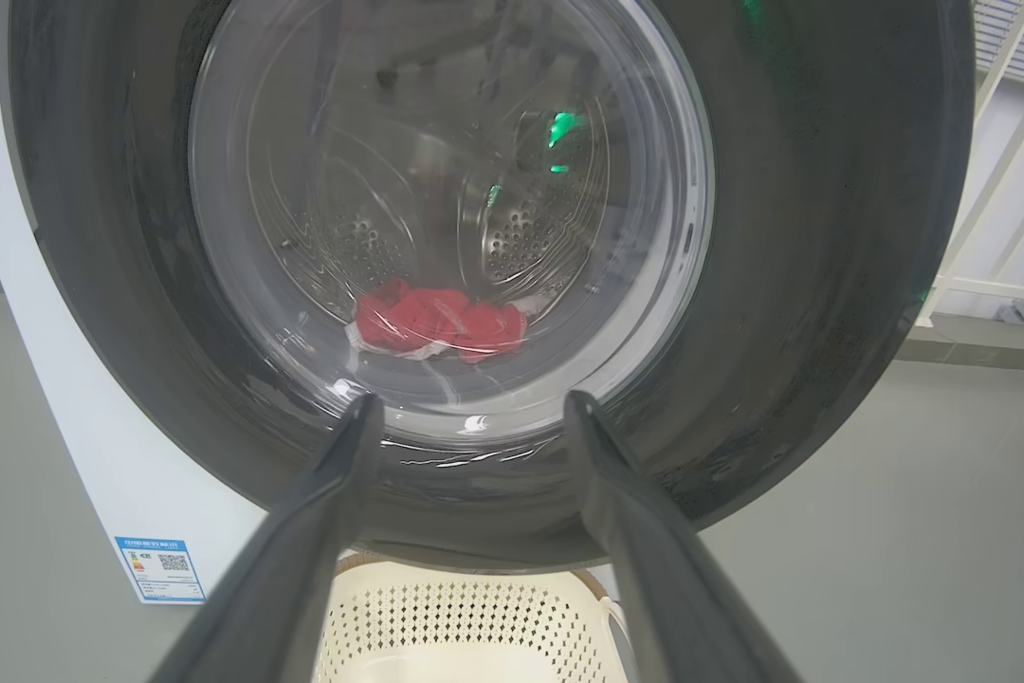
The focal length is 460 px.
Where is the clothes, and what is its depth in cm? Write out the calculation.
Pixel: (433, 322)
Endpoints: (355, 310), (523, 340)
Size in the image = sqrt((523 - 355)**2 + (340 - 310)**2) = 171 px
Physical size ~ 15.1 cm
Distance from the camera = focal length * physical size / size in the image = 460 * 15.1 / 171 = 40.6 cm
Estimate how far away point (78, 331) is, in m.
0.334
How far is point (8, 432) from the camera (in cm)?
73.1
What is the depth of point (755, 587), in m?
0.645
